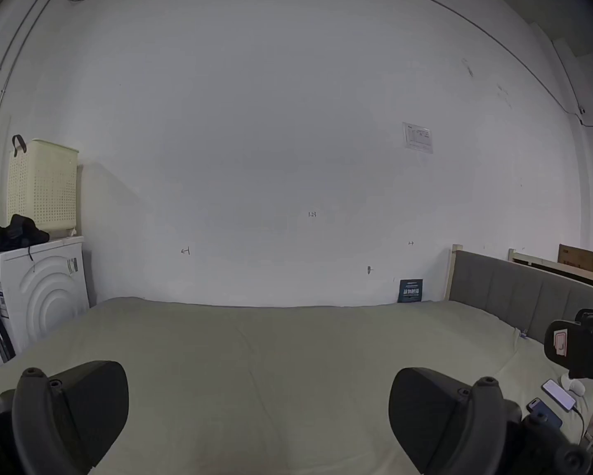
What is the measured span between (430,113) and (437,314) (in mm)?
1218

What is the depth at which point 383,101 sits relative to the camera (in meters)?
1.209

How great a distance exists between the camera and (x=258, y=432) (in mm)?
365

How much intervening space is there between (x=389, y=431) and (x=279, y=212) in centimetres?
100.7

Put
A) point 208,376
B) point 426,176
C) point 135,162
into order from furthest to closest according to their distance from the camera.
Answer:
point 426,176, point 135,162, point 208,376

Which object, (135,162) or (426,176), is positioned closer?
(135,162)

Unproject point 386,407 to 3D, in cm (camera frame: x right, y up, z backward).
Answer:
(23.9, -40.3, -45.1)

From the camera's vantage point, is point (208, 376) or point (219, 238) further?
point (219, 238)

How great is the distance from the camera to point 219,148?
1.097m

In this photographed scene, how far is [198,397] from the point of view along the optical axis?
440 millimetres

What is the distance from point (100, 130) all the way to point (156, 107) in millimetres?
390

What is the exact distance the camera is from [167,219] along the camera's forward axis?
3.546ft

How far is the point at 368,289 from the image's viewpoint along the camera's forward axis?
50.12 inches

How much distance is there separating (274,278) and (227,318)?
32.8cm

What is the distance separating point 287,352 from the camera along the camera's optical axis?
0.707 metres

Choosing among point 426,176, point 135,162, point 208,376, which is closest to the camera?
point 208,376

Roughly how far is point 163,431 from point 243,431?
0.170 m

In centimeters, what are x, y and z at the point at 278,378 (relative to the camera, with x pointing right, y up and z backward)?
(-3.8, -38.4, -56.1)

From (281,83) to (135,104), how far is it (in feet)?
2.753

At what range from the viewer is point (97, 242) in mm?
1014

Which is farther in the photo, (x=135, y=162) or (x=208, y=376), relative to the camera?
(x=135, y=162)

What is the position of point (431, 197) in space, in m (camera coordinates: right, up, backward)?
(0.830, 0.256, -1.296)

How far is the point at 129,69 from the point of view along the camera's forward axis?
0.956 m
